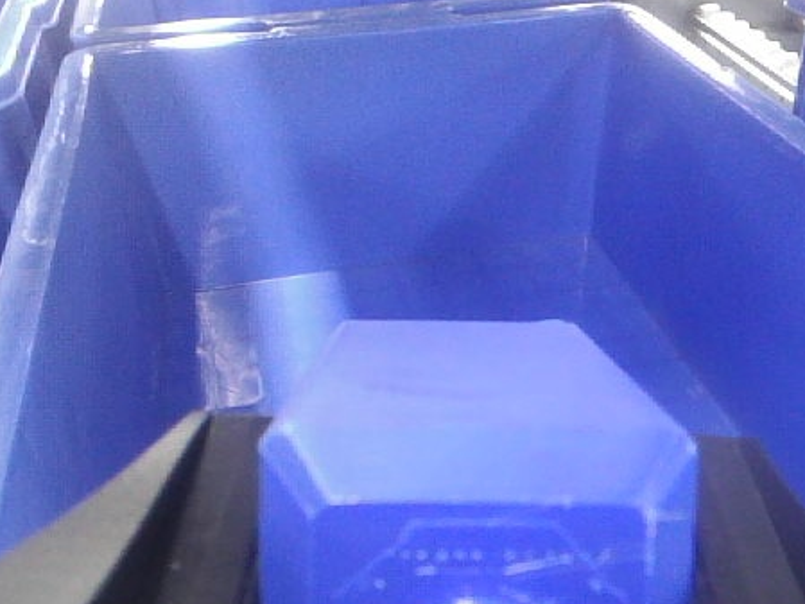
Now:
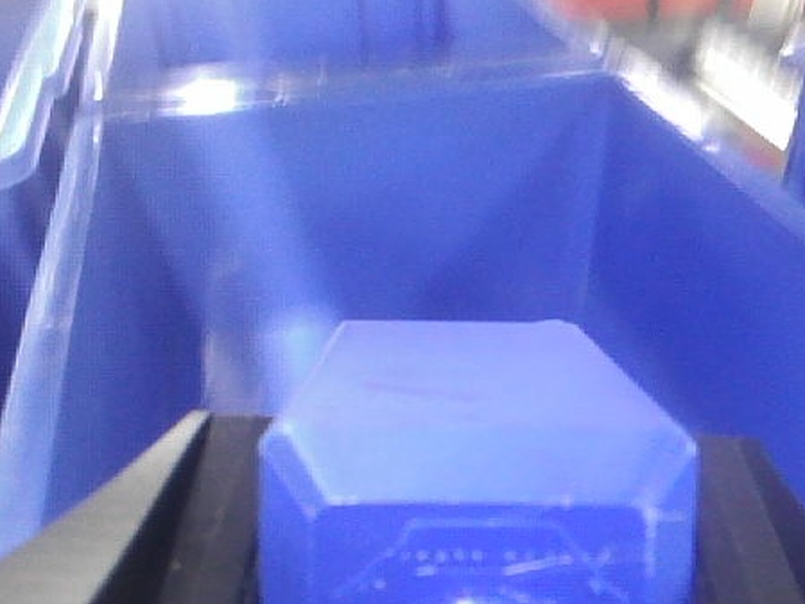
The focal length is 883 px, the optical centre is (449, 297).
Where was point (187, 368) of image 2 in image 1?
[182, 311]
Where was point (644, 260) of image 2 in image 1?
[649, 200]
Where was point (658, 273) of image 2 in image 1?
[664, 212]
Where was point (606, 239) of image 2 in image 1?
[611, 181]
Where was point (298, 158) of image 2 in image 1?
[294, 95]
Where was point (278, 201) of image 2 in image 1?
[274, 140]
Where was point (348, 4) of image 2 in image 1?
out of view
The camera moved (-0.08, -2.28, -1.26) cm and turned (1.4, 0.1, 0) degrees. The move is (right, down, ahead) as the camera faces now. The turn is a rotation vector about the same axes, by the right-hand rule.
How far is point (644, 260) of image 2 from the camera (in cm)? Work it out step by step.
In image 1: (649, 200)
Lens distortion: small
Corrected for the turn = (649, 200) rotated by (-1.4, -0.1, 0) degrees = (647, 222)
Shift in y = 222 - 260 = -38 px
Pixels from centre = 222 - 297 = -75 px
Depth = (focal length * move down - pixels from centre * move ahead) / shift = (883 * (-2.28) - (-75) * (-1.26)) / (-38) = (-2013.24 - 94.5) / (-38) = -2107.74 / (-38) = 55.5 cm
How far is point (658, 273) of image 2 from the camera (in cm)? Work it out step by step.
In image 1: (664, 212)
Lens distortion: small
Corrected for the turn = (664, 212) rotated by (-1.4, -0.1, 0) degrees = (662, 234)
Shift in y = 234 - 273 = -39 px
Pixels from centre = 234 - 297 = -63 px
Depth = (focal length * move down - pixels from centre * move ahead) / shift = (883 * (-2.28) - (-63) * (-1.26)) / (-39) = (-2013.24 - 79.38) / (-39) = -2092.62 / (-39) = 53.7 cm
